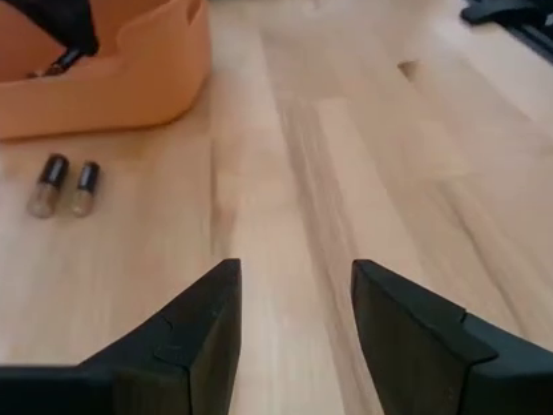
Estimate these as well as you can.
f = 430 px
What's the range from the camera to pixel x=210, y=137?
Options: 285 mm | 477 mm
285 mm

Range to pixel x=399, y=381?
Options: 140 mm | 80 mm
80 mm

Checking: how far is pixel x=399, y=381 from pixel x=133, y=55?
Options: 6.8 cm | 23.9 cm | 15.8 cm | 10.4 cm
23.9 cm

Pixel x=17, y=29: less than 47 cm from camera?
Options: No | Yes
Yes

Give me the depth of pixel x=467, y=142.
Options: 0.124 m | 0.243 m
0.243 m

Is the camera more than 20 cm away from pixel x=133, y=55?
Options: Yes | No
Yes

